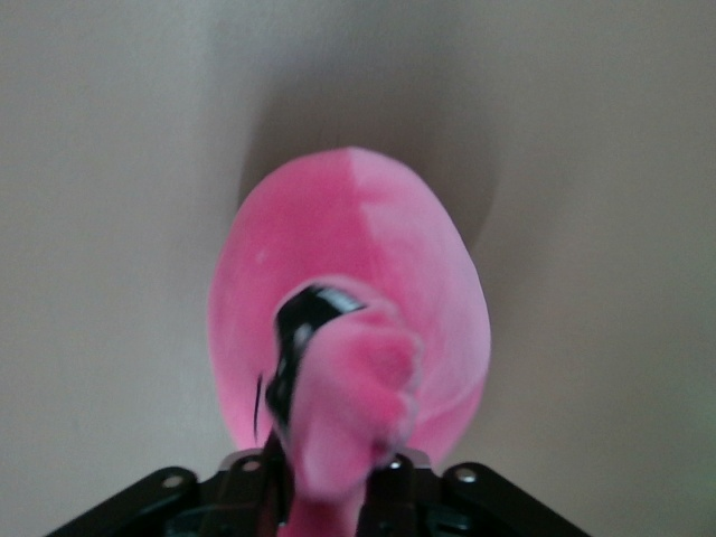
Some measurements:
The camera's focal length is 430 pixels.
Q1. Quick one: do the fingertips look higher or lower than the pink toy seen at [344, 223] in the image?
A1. lower

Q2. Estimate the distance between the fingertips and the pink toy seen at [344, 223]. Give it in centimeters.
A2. 8.5

